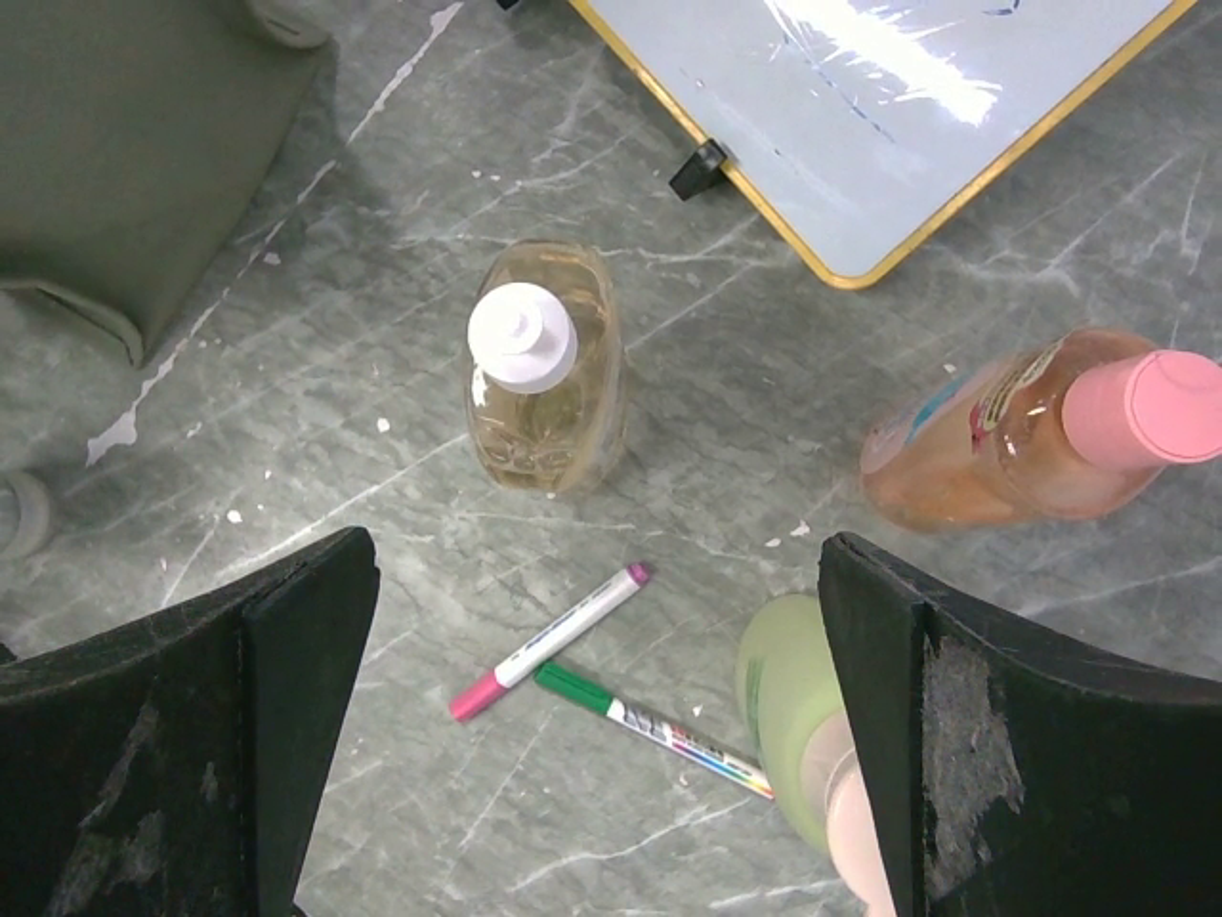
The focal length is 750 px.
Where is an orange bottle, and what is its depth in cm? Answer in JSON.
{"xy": [1058, 430], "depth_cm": 21.8}
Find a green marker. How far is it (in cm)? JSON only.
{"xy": [554, 677], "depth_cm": 37.9}
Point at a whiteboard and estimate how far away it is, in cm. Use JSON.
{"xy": [860, 113], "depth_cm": 34.3}
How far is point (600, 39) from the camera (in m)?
0.410
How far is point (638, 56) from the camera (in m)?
0.380
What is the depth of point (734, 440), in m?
0.394
